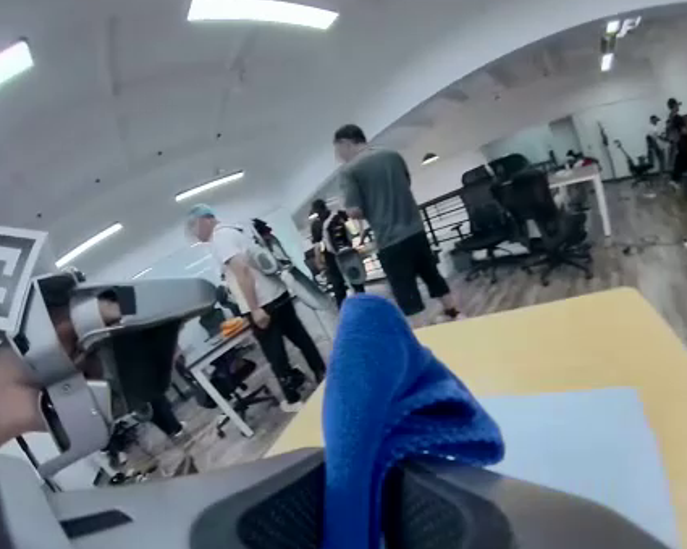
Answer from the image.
Of the surface at (164, 246) and the surface at (558, 275), which is a longer way from the camera? Use a full sentence. -> For the surface at (164, 246) versus the surface at (558, 275), the deeper object is the surface at (164, 246).
Could you estimate how far the surface at (236, 128) is from the camera? Use a full sentence. -> Measured from the camera, the surface at (236, 128) is 4.05 m away.
How far back from the surface at (414, 318) is the surface at (151, 268) along the optical axis? Use a full sentence. -> The range offset of the surface at (151, 268) beyond the surface at (414, 318) is 1.81 m.
Is the surface at (495, 323) in excess of 0.8 m from the lens? True or false? -> False
Distance of the surface at (501, 284) from the lens? Use a full sentence. -> The distance from the camera to the surface at (501, 284) comes out to 2.10 m.
What's the as-the-crow-flies distance from the surface at (236, 128) to the surface at (151, 268)? Use a full sentence. -> A straight line from the surface at (236, 128) to the surface at (151, 268) would be 3.01 m long.
